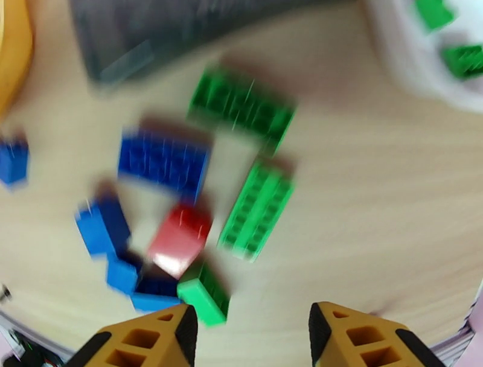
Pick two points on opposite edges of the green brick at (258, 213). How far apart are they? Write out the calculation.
True size: about 3.1 cm
Opposite edges: (235, 202), (276, 222)
Size in the image = sqrt((276 - 235)^2 + (222 - 202)^2) = 46 px
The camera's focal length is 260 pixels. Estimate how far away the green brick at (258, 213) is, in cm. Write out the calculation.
Depth = focal length * true size / size in the image = 260 * 3.1 / 46 = 17.5 cm
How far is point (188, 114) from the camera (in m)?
0.174
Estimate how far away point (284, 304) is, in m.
0.217
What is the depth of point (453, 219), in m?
0.190
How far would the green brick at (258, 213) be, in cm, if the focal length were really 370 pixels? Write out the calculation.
Depth = focal length * true size / size in the image = 370 * 3.1 / 46 = 24.9 cm
